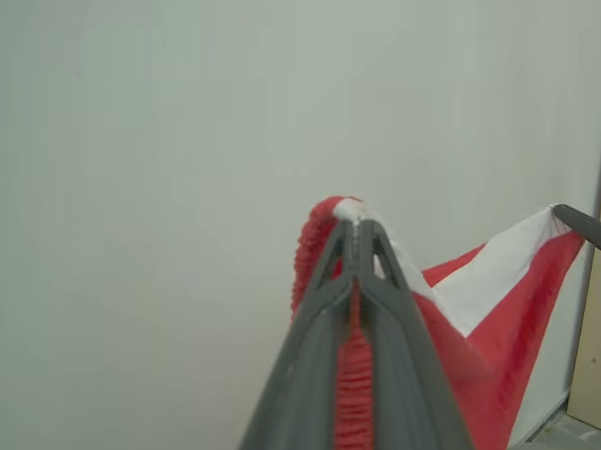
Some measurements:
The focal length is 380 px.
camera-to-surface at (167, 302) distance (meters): 0.353
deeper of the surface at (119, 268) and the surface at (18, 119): surface at (119, 268)
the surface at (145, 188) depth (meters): 0.327
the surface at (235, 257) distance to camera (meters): 0.384
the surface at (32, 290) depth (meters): 0.288
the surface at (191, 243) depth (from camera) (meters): 0.359
